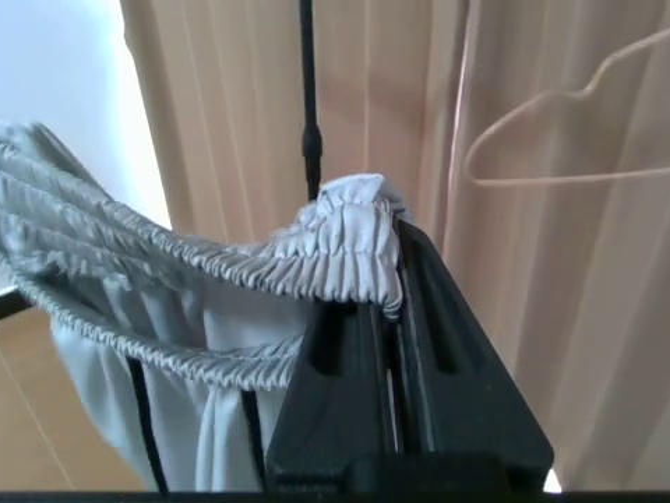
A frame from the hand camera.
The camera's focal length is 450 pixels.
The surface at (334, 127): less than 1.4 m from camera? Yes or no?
yes
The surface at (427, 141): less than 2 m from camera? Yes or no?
yes
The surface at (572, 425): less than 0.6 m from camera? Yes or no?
no
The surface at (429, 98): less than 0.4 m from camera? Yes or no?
no
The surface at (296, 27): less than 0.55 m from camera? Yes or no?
no
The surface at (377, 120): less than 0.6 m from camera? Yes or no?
no
